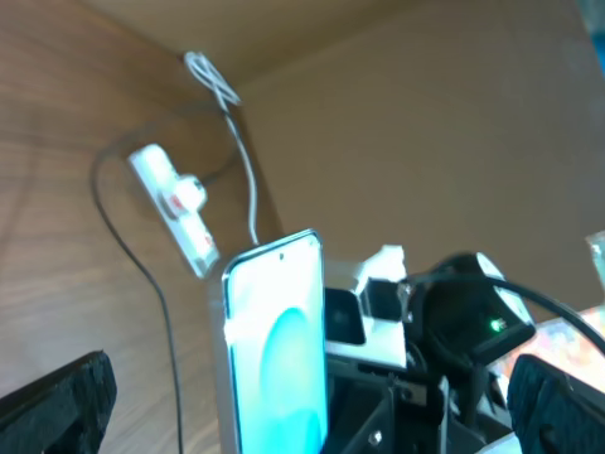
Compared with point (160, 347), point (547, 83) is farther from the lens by 337 millimetres.
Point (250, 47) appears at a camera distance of 877 millimetres.
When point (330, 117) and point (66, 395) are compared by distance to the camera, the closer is point (66, 395).
